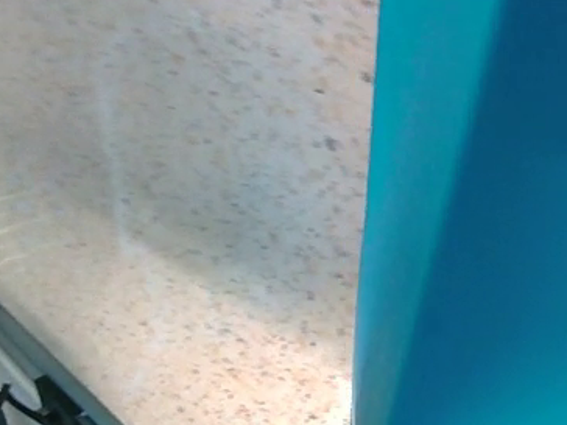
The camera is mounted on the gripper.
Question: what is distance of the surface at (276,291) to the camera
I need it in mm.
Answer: 238 mm or so.

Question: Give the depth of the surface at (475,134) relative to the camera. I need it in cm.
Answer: I'd say 13 cm.

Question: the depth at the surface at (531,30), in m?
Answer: Its depth is about 0.12 m.

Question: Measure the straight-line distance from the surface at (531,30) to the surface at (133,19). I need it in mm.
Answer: My estimate is 179 mm.

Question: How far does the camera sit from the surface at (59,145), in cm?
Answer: Its depth is about 35 cm.

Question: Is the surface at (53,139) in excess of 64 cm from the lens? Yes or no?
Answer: No.

